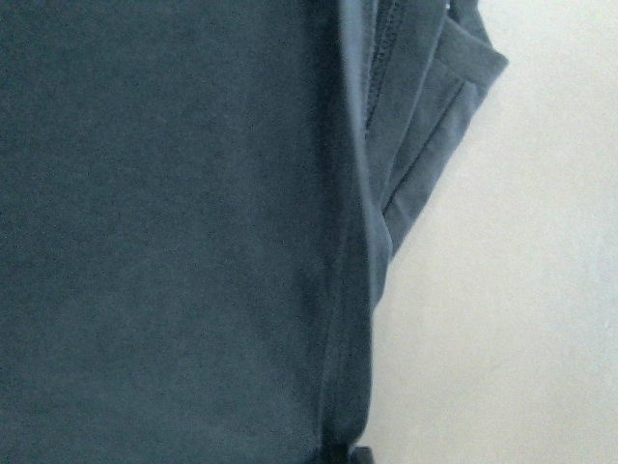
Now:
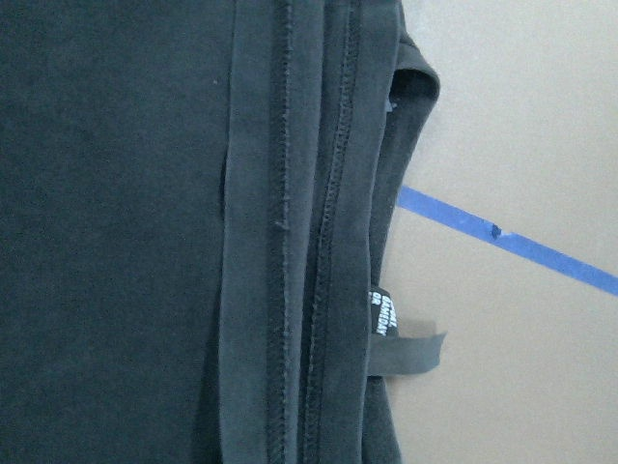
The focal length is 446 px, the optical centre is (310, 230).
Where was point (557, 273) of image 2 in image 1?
out of view
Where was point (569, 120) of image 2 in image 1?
out of view
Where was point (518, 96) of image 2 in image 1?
out of view
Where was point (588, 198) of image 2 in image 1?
out of view
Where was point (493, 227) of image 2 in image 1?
out of view
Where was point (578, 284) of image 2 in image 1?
out of view
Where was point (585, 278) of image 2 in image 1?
out of view
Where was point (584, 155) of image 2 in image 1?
out of view
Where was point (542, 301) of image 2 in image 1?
out of view
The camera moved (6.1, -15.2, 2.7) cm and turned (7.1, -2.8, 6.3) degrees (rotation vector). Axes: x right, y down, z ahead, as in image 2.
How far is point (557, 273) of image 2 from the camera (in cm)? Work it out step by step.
In image 1: out of view, so can't triangulate
Estimated depth ≈ 22.2 cm
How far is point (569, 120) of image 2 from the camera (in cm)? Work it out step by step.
In image 1: out of view, so can't triangulate
Estimated depth ≈ 23.8 cm
